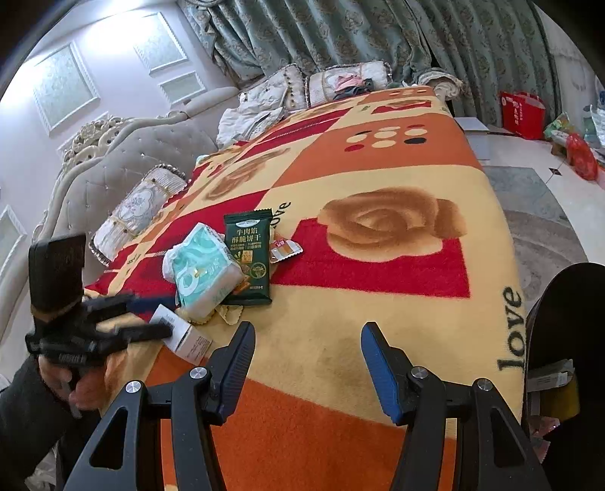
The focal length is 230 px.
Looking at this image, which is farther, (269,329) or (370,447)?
(269,329)

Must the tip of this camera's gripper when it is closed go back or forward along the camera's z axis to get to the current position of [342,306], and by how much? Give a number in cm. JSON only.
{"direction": "forward", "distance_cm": 3.1}

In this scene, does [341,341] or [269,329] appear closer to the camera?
[341,341]

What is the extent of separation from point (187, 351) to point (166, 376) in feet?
0.173

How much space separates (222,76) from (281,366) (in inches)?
106.23

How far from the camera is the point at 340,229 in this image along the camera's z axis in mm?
217

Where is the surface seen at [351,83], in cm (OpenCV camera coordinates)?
(28.1, -110.0, 104.3)

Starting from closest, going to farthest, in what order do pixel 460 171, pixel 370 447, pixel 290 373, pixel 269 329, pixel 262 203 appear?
pixel 370 447 → pixel 290 373 → pixel 269 329 → pixel 460 171 → pixel 262 203

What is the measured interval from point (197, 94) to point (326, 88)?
1212 millimetres

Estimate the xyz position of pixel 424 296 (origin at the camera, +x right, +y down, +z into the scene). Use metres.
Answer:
(0.078, 0.018, 0.138)

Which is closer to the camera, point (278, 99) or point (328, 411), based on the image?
point (328, 411)

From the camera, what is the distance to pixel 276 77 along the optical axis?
150.5 centimetres

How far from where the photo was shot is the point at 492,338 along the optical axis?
98mm

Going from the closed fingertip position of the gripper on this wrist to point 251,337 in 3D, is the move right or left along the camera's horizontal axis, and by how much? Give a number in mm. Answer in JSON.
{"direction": "left", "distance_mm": 28}

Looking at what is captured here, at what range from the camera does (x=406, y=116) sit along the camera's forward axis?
39.2 cm

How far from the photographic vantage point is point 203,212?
42.9cm

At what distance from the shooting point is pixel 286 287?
195mm

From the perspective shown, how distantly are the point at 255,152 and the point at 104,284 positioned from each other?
2.388ft

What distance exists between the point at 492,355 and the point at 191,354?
0.708 feet

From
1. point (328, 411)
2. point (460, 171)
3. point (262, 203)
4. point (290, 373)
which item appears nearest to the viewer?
point (328, 411)

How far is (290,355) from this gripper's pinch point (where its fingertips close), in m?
0.032

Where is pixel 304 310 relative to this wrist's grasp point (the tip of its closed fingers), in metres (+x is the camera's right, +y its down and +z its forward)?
(0.000, -0.005, 0.042)

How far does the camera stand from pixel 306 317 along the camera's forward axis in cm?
16.6

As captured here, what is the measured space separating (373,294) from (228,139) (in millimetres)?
1632

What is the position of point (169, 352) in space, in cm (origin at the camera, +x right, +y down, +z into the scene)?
(-13.8, 8.6, 19.9)

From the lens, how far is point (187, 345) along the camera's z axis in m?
0.166

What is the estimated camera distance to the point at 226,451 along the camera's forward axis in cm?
11.3
